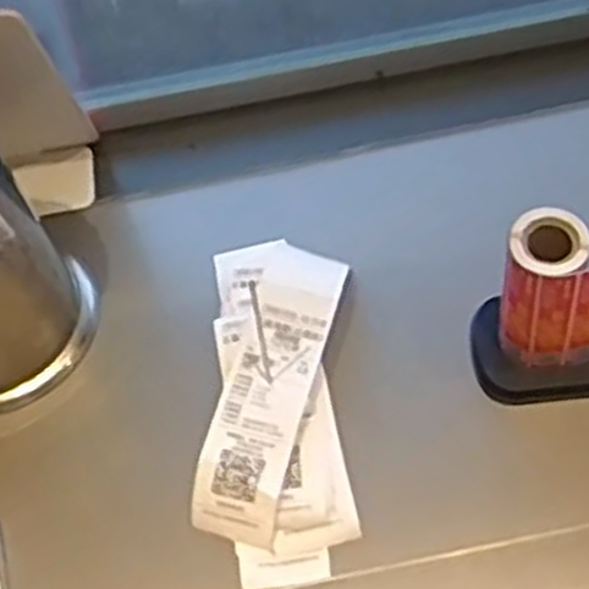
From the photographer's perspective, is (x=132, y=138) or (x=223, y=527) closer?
(x=223, y=527)

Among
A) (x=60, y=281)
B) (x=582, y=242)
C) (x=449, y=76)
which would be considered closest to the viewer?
(x=582, y=242)

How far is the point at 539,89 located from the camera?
77.8cm

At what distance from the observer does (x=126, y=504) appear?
2.074 ft

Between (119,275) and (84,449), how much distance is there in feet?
0.462

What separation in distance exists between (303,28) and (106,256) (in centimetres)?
189.3

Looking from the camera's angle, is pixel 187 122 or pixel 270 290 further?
pixel 187 122

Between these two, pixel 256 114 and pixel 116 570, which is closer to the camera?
pixel 116 570

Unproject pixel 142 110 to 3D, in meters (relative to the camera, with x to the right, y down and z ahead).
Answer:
(-0.122, -0.149, 0.786)

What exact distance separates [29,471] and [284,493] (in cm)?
17.6

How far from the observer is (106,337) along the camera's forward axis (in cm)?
71.8

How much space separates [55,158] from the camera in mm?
790

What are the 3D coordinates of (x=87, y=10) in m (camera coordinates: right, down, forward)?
(-0.550, -0.759, 2.616)

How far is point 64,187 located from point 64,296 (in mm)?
120

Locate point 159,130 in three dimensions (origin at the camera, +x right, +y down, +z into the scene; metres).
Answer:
(-0.109, -0.134, 0.794)

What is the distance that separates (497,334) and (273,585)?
0.219 m

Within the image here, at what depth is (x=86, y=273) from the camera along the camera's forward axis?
728 millimetres

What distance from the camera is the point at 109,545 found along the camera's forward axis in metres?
0.617

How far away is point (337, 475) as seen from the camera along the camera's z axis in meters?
0.607

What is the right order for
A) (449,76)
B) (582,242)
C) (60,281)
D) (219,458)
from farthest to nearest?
(449,76)
(60,281)
(219,458)
(582,242)

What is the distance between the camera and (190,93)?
78.6 cm

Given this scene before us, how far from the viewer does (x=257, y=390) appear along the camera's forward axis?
24.43 inches

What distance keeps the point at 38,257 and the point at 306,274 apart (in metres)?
0.176
